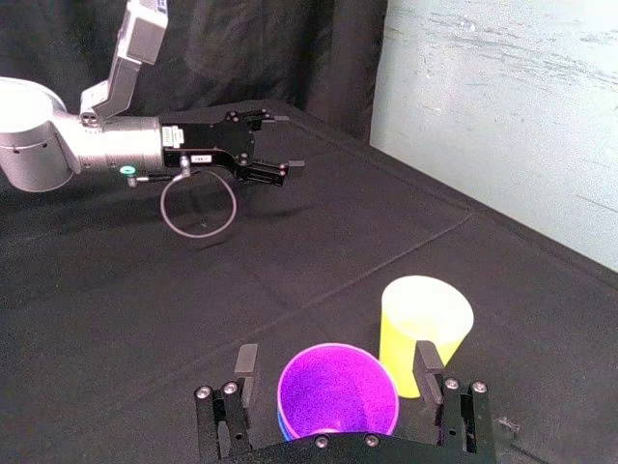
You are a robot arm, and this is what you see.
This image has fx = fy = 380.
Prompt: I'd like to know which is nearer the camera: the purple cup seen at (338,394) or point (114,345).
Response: the purple cup seen at (338,394)

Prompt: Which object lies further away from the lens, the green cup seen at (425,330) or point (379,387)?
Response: the green cup seen at (425,330)

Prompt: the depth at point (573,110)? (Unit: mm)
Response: roughly 645 mm

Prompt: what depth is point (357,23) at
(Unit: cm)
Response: roughly 78.7 cm

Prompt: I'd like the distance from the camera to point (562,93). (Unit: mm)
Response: roughly 650 mm

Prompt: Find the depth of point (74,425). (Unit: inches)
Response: roughly 10.6 in

